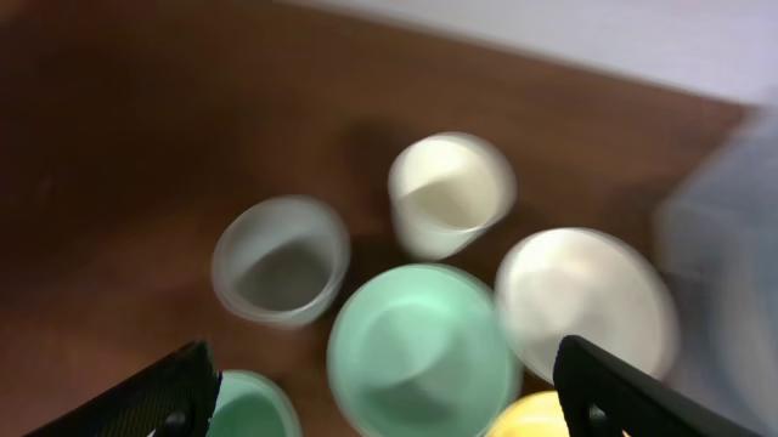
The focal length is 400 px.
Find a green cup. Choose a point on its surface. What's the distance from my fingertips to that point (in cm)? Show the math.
Where the fingertips would meet: pixel (386, 359), depth: about 9.5 cm
Green cup: pixel (422, 368), depth: about 29.4 cm
Ahead = object depth - fingertip depth = 29.4 - 9.5 = 19.9 cm
Right of the fingertips: about 2.5 cm
Down from the fingertips: about 7.8 cm
Distance = sqrt(ahead^2 + right^2 + down^2) = sqrt(19.9^2 + 2.5^2 + 7.8^2) = 21.5 cm
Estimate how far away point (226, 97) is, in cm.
41.3
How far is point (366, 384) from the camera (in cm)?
28.5
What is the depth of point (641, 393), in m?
0.066
